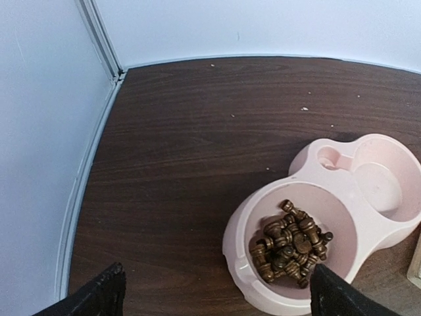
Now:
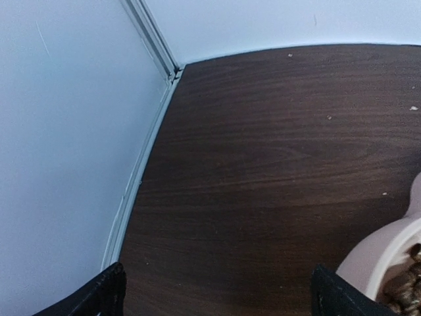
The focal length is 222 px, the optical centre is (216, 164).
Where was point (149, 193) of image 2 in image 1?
[99, 172]
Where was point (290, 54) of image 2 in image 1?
[212, 65]
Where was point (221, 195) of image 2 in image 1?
[150, 170]
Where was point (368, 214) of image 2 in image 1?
[254, 182]
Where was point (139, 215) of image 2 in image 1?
[92, 188]
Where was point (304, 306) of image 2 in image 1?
[209, 242]
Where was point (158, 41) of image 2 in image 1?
[106, 47]
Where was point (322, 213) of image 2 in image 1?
[220, 181]
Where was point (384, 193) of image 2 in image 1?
[267, 168]
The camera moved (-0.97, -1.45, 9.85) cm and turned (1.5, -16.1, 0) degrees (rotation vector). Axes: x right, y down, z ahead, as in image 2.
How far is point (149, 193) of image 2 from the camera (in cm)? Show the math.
Match in image 1: (99, 172)
Lens distortion: too large to triangulate
Depth: about 25.6 cm
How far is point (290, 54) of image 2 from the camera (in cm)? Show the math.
Match in image 1: (212, 65)
Lens distortion: too large to triangulate
Depth: about 33.1 cm
